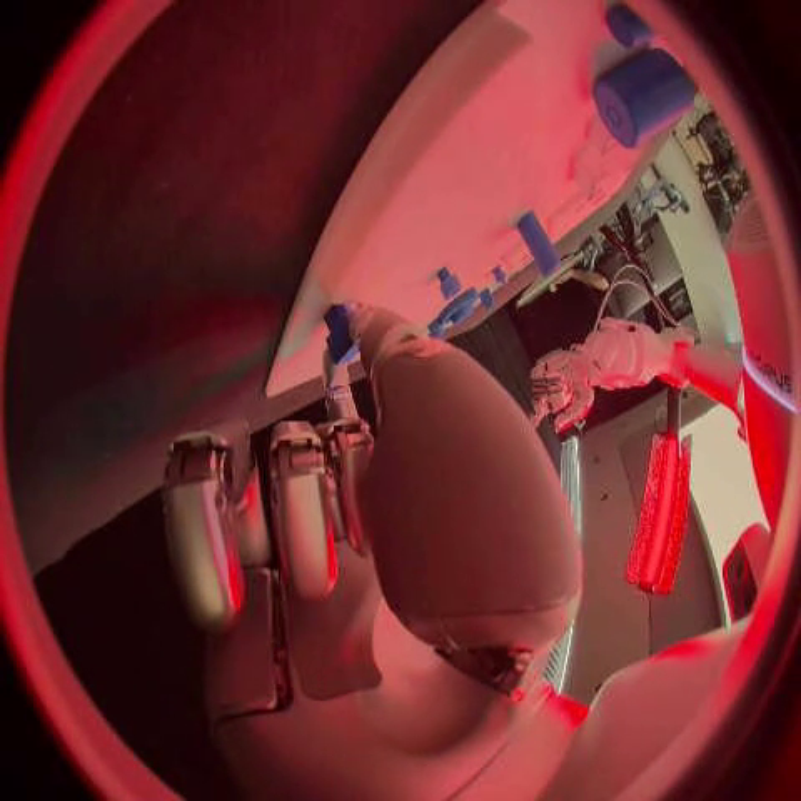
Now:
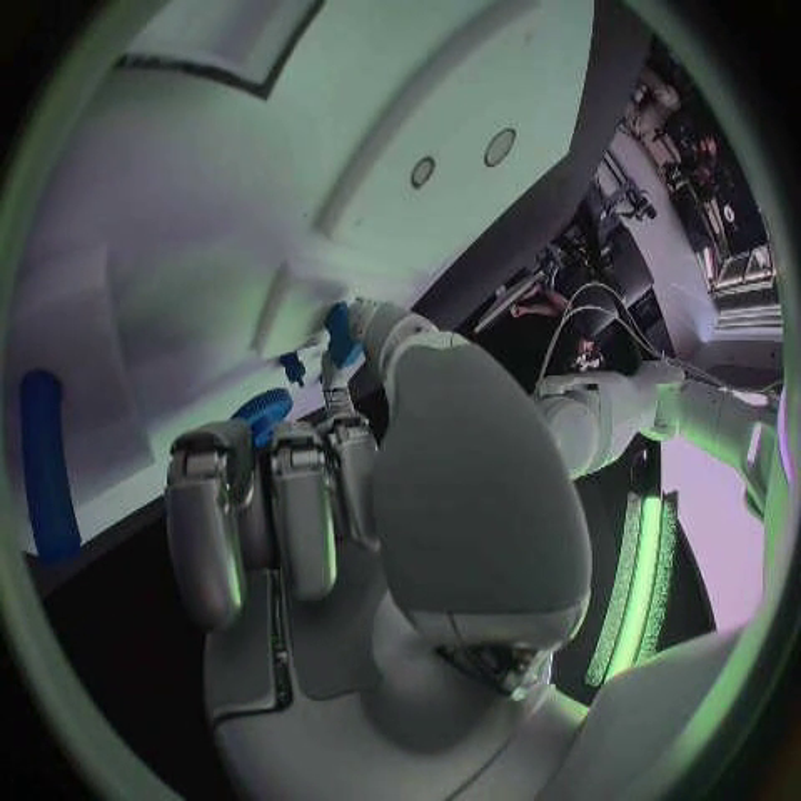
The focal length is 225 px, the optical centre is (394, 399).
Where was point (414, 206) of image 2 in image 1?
[570, 217]
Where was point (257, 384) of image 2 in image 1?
[479, 280]
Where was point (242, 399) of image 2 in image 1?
[469, 286]
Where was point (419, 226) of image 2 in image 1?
[565, 223]
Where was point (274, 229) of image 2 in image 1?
[548, 215]
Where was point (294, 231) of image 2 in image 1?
[549, 217]
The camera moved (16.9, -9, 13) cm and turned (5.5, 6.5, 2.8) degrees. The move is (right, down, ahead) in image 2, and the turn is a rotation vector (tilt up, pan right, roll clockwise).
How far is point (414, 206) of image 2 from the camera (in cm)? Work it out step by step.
In image 1: (570, 217)
Lens distortion: too large to triangulate
Estimated depth ≈ 9.3 cm
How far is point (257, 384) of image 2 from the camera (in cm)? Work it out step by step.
In image 1: (479, 280)
Lens distortion: too large to triangulate
Estimated depth ≈ 14.5 cm
